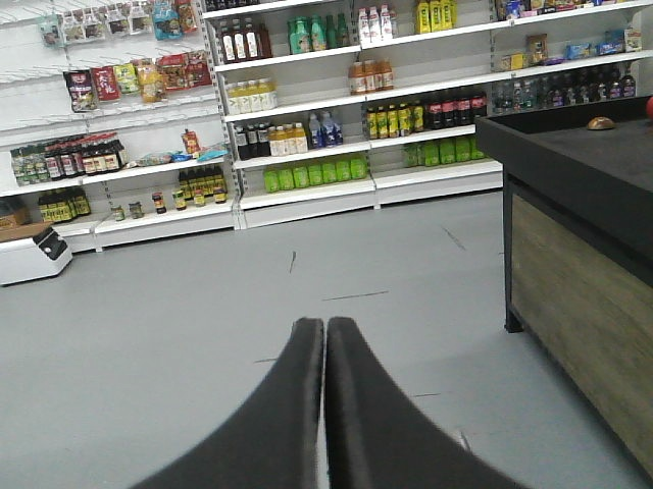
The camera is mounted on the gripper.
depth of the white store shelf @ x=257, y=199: 335.8 cm
